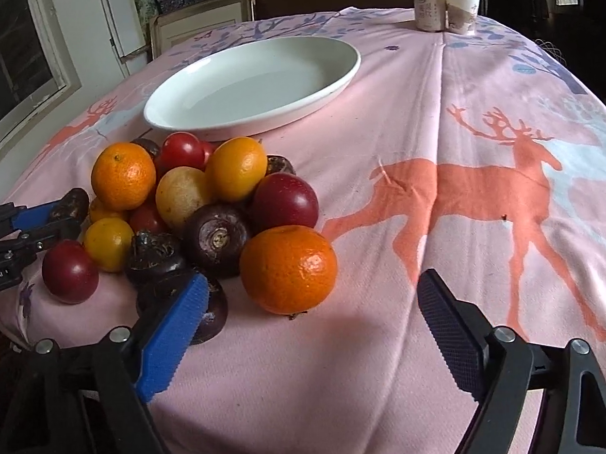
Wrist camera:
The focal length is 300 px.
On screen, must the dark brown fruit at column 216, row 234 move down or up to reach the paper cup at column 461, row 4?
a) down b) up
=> b
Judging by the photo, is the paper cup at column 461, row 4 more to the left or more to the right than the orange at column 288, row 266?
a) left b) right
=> b
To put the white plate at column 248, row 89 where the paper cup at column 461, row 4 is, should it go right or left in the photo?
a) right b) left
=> a
